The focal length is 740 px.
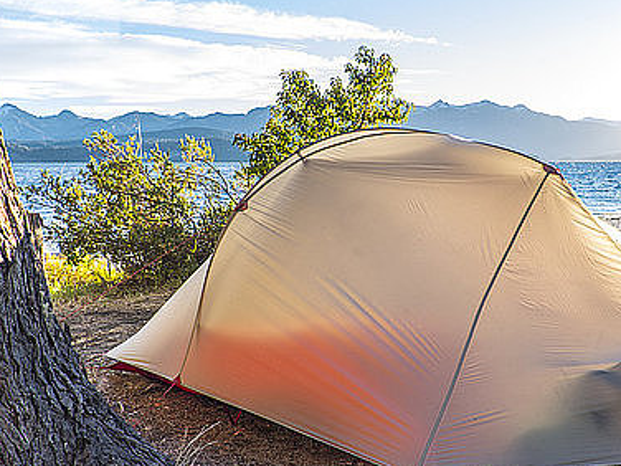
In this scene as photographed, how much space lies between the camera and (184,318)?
178 inches

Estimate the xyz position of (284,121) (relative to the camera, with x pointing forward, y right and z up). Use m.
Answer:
(9.34, -0.31, 1.39)

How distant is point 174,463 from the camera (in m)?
3.17

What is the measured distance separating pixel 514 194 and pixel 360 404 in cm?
130

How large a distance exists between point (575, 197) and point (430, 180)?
2.50 ft

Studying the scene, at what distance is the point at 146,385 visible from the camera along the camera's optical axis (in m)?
4.83

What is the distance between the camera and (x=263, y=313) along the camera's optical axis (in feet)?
13.2

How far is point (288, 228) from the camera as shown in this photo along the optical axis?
164 inches

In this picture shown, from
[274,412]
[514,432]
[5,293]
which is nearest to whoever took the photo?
[5,293]

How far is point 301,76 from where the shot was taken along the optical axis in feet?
30.7

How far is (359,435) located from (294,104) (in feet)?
21.1

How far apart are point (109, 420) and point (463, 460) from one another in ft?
4.80

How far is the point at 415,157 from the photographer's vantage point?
396 centimetres

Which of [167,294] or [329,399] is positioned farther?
[167,294]

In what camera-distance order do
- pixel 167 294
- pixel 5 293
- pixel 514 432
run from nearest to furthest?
pixel 5 293 < pixel 514 432 < pixel 167 294

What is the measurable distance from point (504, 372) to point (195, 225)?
6.46 metres

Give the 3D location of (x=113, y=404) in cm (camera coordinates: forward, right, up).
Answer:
(449, -116, -101)

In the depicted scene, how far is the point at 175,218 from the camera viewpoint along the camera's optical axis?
9.21 m

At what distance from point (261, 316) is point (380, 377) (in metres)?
0.83

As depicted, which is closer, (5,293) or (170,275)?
(5,293)

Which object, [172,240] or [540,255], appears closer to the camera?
[540,255]

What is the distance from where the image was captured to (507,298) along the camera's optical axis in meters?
3.46

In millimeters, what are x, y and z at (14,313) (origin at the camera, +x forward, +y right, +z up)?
(2306, -889, -242)
